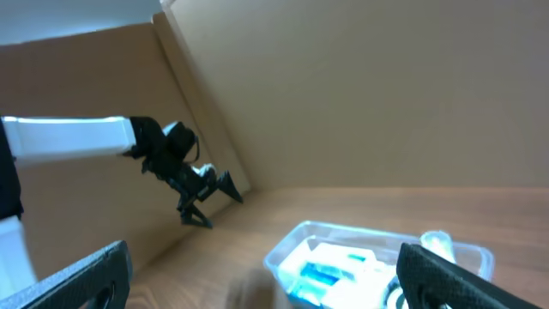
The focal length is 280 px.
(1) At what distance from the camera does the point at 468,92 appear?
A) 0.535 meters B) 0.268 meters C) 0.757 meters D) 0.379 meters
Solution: A
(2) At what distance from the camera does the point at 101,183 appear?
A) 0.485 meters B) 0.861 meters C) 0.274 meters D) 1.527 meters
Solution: B
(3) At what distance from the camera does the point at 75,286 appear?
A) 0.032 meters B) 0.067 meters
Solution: B
